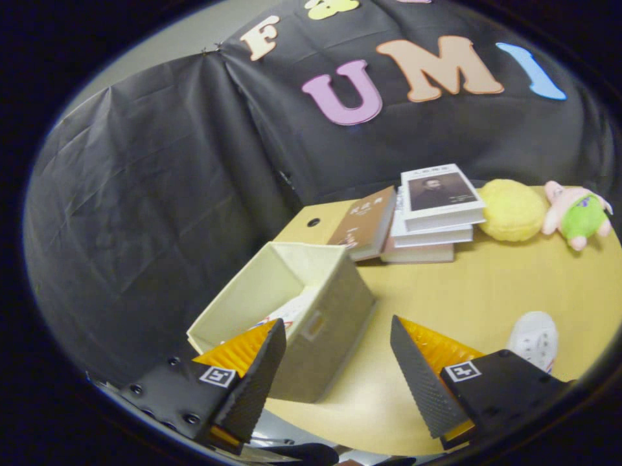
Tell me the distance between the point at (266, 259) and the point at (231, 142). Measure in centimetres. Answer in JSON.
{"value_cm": 77}
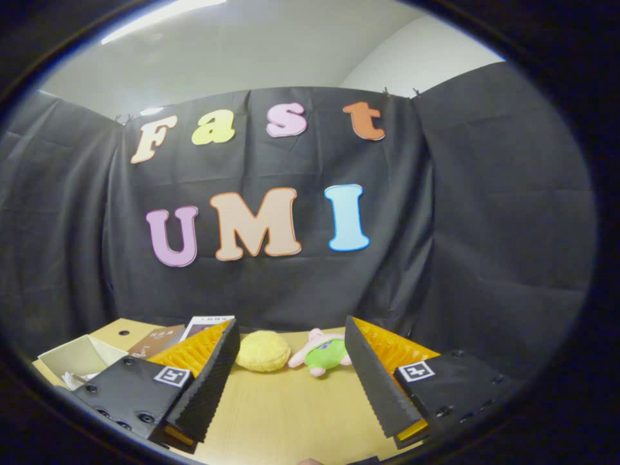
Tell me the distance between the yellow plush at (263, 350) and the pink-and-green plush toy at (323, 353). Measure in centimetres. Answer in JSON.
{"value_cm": 16}
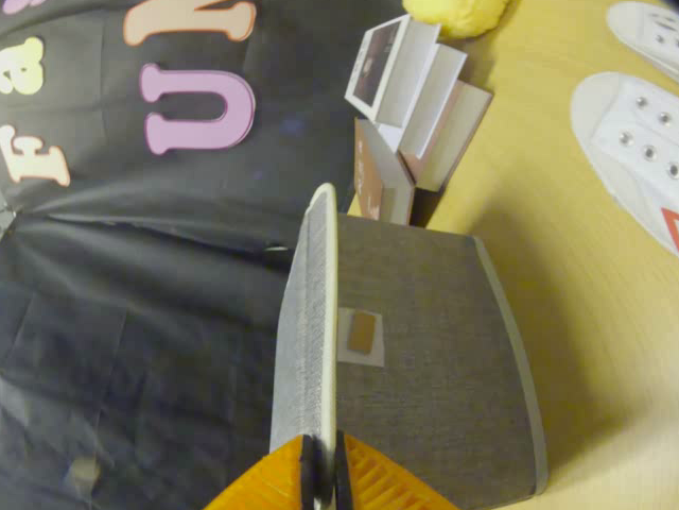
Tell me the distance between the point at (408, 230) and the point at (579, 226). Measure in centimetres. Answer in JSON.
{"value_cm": 14}
